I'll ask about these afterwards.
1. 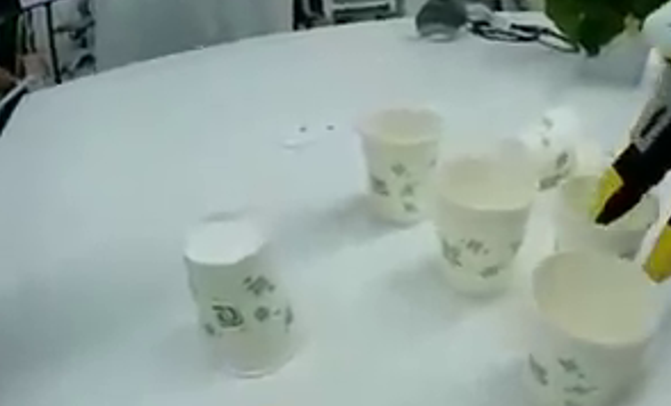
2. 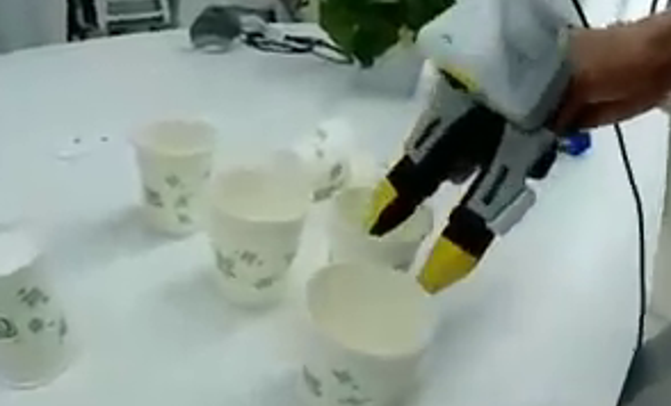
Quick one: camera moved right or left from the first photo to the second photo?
right
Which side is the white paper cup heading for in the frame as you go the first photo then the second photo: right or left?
left
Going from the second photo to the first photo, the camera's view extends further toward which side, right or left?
left
